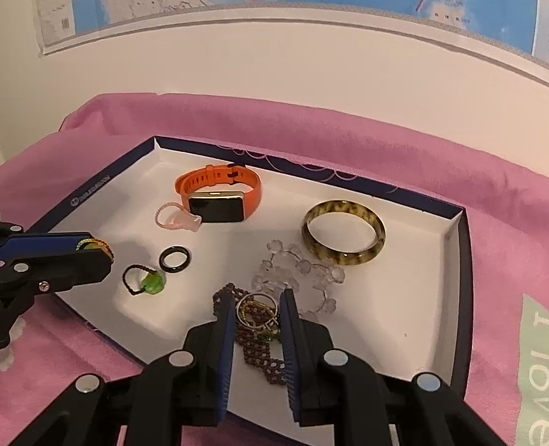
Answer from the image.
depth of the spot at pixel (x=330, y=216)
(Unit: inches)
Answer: 9.3in.
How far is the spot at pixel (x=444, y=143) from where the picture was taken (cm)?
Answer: 26.2cm.
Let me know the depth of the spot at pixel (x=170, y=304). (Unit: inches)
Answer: 7.0in.
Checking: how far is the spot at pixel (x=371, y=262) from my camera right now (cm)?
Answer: 20.2cm.
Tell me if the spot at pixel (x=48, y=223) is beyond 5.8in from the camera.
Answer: Yep.
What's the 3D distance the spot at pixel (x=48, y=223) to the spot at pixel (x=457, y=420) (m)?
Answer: 0.275m.
